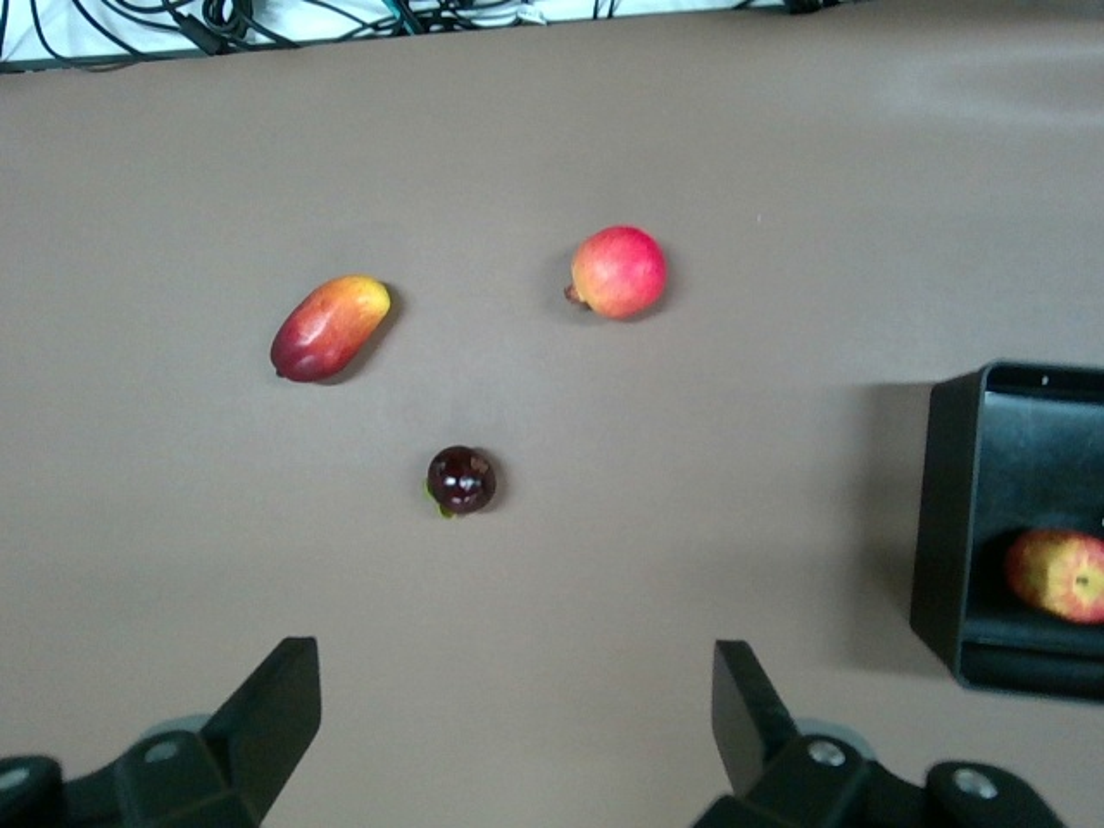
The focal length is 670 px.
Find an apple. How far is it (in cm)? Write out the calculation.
Position in the image: (1053, 564)
Opposite edges: (1053, 530), (1053, 613)
Size in pixels = 613 - 530 = 83 px
Actual size: about 6.4 cm
Distance from the camera = focal length * actual size / size in pixels = 670 * 6.4 / 83 = 51.7 cm
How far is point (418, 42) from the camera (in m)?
0.628
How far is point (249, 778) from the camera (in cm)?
11.7
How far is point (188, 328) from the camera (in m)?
0.651
